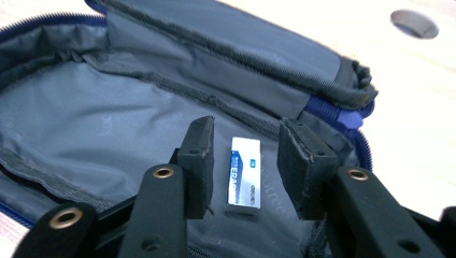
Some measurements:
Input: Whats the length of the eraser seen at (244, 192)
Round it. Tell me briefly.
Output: 5 centimeters.
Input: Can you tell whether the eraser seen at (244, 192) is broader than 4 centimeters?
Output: No.
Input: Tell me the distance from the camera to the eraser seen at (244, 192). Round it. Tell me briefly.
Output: Around 13 centimeters.
